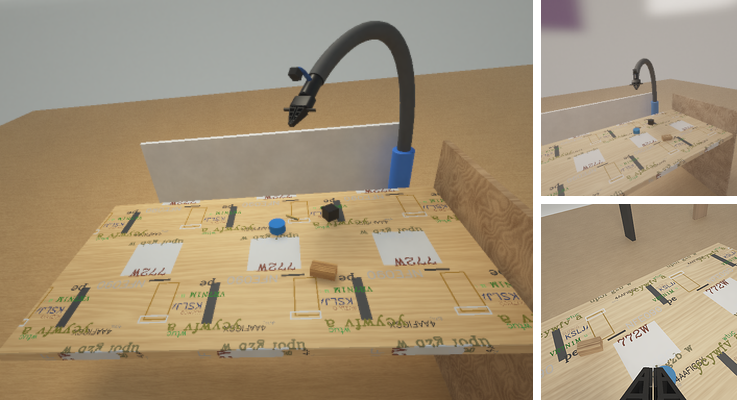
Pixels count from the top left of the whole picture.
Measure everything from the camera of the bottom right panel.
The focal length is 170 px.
How far is the block from the end of the gripper fingers?
39.3 centimetres
